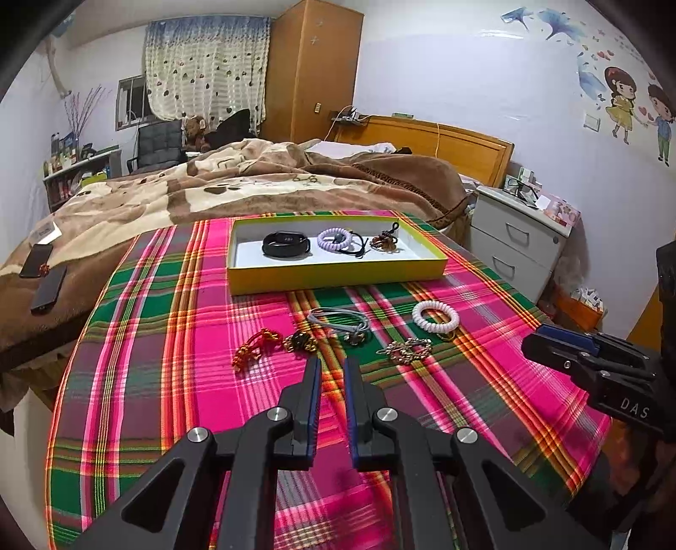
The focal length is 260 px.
<question>Need depth of the brown blanket at column 275, row 178 from the camera. [cm] Roughly is fine. Answer in JSON.</question>
<answer>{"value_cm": 97}</answer>
<question>Need depth of the brown charm at column 385, row 242 from the camera. [cm] Roughly is fine. Answer in JSON.</question>
<answer>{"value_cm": 39}</answer>
<question>Need depth of the yellow-rimmed tray at column 338, row 277 from the camera. [cm] Roughly is fine. Answer in JSON.</question>
<answer>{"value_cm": 29}</answer>
<question>Need depth of point column 162, row 402 from the camera. [cm] Roughly is fine. Answer in JSON.</question>
<answer>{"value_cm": 15}</answer>
<question>Need depth of the gold hair clip at column 404, row 350 from the camera. [cm] Roughly is fine. Answer in JSON.</question>
<answer>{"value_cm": 23}</answer>
